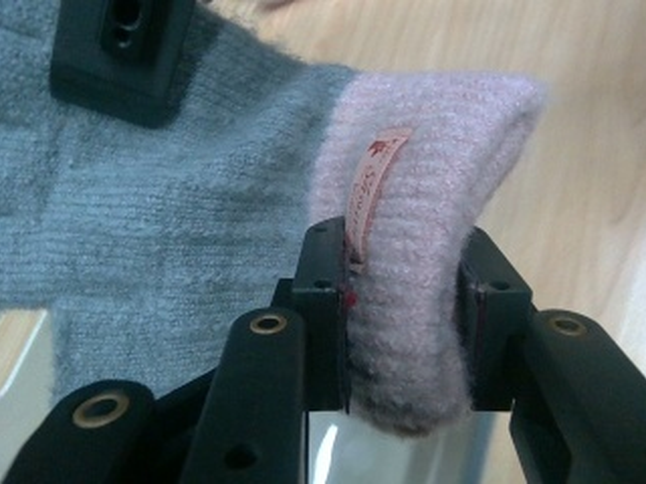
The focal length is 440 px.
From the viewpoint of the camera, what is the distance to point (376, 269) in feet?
0.292

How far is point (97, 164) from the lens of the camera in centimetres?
11.4

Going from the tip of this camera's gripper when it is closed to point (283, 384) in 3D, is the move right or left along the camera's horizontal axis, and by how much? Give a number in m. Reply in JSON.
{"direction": "left", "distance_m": 0.022}

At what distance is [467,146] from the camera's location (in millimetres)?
91

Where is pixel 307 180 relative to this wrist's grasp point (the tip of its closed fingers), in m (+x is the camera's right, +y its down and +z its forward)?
(-0.021, -0.026, 0.021)

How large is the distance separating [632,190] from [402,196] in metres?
0.184

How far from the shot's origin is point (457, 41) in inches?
11.49

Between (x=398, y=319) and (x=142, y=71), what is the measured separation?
8.6 cm

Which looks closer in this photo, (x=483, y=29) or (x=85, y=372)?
(x=85, y=372)

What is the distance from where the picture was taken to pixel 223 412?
52mm

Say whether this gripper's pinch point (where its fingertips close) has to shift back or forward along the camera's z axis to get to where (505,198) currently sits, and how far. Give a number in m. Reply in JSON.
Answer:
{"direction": "forward", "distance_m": 0.125}

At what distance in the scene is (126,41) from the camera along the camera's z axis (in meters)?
0.106

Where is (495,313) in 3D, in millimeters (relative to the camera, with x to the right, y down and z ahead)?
(29, 12, 73)

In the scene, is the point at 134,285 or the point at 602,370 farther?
the point at 134,285

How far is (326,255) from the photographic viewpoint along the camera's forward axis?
88 millimetres

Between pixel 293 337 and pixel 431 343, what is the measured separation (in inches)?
1.10

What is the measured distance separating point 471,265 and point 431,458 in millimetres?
158

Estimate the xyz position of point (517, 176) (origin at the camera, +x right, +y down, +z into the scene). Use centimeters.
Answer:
(11.0, -3.7, 23.9)

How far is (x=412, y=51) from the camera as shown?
304 mm

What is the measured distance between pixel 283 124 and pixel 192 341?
2.63 inches

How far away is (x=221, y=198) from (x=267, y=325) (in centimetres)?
5.7

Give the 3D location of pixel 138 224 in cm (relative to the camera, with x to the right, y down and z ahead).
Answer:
(-4.4, -0.4, 10.7)

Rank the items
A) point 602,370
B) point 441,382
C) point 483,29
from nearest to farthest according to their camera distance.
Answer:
1. point 602,370
2. point 441,382
3. point 483,29

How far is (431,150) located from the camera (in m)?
0.094

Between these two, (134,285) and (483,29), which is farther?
(483,29)

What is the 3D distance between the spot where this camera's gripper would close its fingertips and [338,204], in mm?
23

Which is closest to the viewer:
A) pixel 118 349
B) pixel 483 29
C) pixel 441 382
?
pixel 441 382
